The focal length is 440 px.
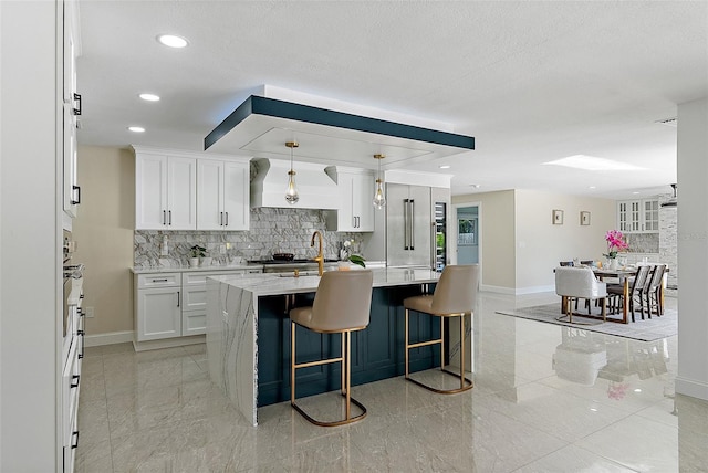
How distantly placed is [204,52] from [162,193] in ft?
10.3

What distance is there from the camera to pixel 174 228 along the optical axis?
5457mm

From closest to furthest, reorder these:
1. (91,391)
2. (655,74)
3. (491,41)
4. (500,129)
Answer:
(491,41) → (655,74) → (91,391) → (500,129)

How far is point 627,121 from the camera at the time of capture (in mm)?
4223

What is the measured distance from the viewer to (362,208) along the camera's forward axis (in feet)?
22.5

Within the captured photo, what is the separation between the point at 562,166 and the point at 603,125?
2534mm

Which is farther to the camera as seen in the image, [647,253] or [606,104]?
[647,253]

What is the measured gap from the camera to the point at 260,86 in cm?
326

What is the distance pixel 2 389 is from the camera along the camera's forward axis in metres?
1.35

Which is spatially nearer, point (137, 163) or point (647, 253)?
point (137, 163)

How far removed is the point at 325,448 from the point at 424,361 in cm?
178

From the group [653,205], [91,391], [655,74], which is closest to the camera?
[655,74]

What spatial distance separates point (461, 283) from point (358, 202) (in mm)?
3429

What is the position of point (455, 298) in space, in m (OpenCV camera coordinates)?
(0.83, 0.52, 3.60)

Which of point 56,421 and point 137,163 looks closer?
point 56,421

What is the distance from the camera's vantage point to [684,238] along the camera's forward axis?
3621 mm

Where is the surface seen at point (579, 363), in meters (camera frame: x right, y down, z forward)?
(2.32, 1.30, 4.50)

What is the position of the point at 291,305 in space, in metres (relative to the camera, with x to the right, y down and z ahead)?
(-0.50, 0.55, 3.49)

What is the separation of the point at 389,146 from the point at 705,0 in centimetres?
246

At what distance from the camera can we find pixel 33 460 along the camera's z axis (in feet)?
4.56

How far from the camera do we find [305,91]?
336 cm

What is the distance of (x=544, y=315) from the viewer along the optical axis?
23.3 ft

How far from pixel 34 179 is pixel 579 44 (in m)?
2.80
